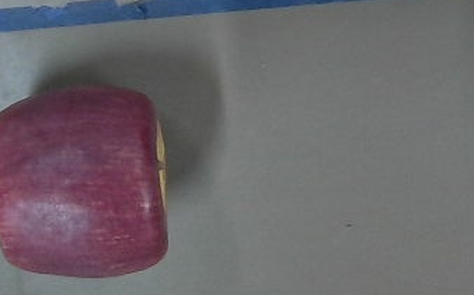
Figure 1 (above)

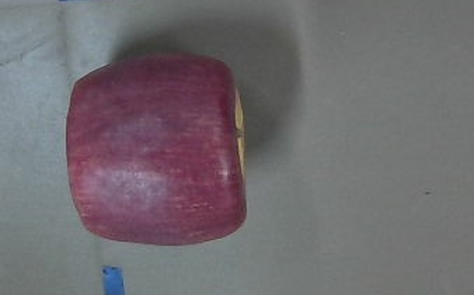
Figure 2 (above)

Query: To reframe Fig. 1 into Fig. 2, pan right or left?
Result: left
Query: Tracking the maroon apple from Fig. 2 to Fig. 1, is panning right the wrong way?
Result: yes
